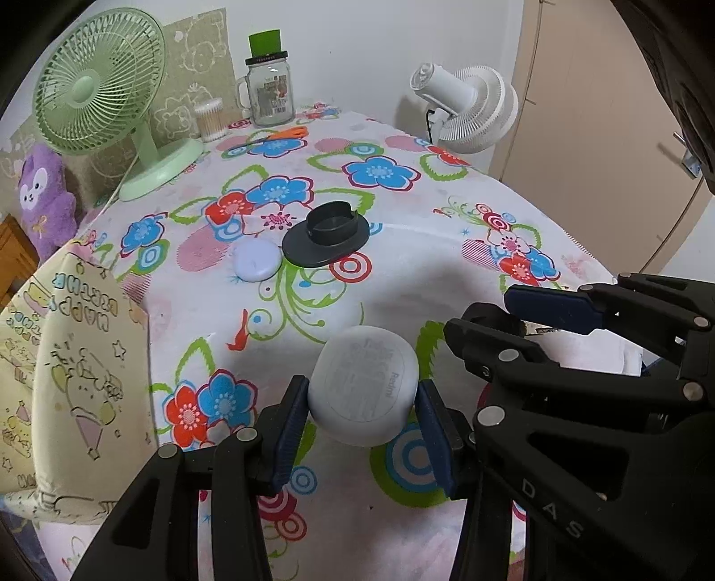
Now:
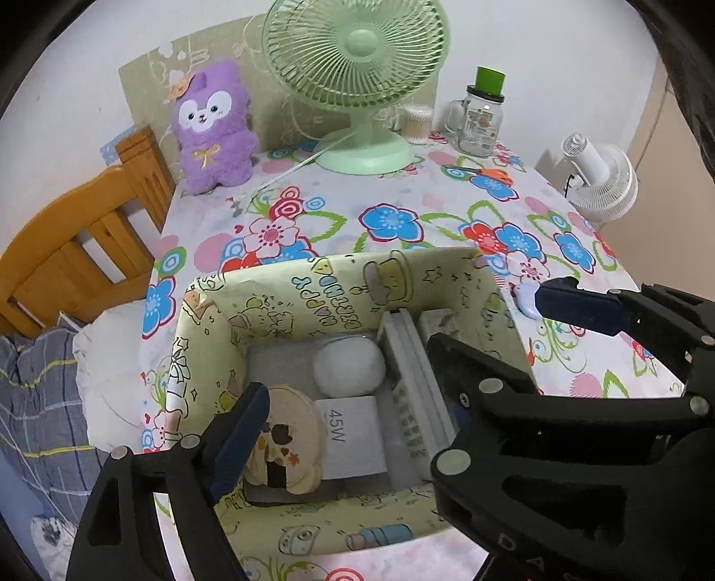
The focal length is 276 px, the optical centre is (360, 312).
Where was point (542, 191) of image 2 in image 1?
[351, 128]
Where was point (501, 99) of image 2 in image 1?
[284, 54]
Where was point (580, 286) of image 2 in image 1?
[372, 211]
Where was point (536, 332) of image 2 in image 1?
[258, 298]
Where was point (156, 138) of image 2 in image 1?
[17, 222]
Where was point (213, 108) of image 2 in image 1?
[36, 186]
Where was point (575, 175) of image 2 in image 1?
[435, 109]
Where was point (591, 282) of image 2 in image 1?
[400, 200]
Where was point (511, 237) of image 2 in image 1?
[267, 191]
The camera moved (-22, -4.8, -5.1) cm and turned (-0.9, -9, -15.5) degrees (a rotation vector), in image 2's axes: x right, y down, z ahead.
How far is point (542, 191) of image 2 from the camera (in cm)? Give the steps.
Same point in image 1: (351, 128)
Lens distortion: too large to triangulate
Depth ≈ 39.2 cm
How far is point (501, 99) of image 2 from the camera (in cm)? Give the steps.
Same point in image 1: (284, 54)
Lens distortion: too large to triangulate
Depth ≈ 33.3 cm
